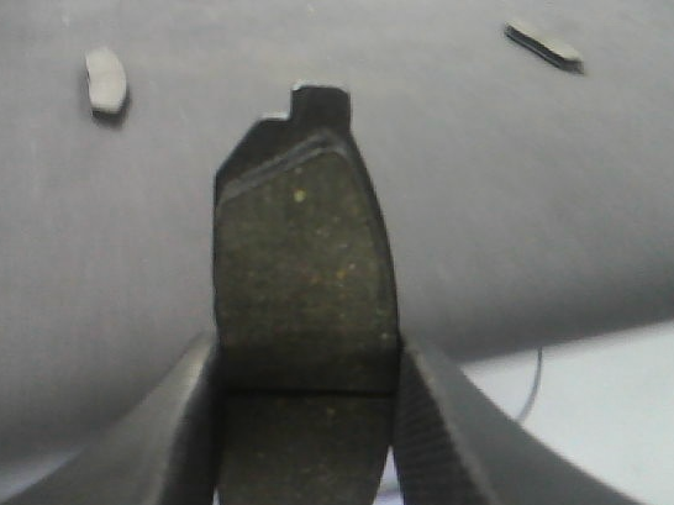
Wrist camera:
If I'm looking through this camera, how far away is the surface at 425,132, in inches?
Looks like 22.8in.
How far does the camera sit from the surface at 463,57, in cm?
The depth is 69.1cm.
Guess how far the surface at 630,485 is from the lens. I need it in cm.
Its depth is about 128.7cm.
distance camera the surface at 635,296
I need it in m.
Roughly 0.500m.
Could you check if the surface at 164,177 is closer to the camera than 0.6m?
yes
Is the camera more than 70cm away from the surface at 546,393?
yes
